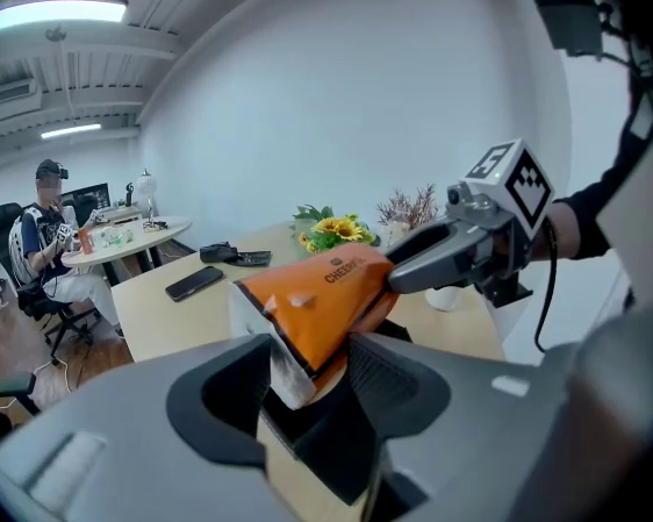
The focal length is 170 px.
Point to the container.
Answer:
(324, 440)

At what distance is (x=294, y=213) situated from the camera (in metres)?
1.183

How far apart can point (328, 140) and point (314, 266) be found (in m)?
1.047

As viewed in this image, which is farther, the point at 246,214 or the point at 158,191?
the point at 158,191

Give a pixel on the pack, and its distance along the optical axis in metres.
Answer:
[328, 295], 0.117 metres

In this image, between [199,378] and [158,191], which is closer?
[199,378]

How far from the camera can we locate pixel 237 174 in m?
1.264

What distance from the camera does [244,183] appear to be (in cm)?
126.7

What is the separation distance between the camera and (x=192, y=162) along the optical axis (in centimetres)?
145.8

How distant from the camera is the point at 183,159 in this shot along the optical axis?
1.519m

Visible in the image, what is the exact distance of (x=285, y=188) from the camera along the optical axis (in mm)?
1136

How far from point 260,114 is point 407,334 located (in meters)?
1.476

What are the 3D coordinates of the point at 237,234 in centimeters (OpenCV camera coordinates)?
(-84.9, -25.3, 154.0)

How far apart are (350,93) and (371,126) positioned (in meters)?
0.230

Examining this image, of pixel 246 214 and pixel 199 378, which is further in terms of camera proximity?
pixel 246 214

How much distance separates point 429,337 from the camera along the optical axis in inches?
13.41

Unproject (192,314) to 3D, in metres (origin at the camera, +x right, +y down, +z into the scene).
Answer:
(-0.308, 0.129, 0.334)

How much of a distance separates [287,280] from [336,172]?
1.002 meters

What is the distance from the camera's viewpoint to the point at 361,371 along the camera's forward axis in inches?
3.43
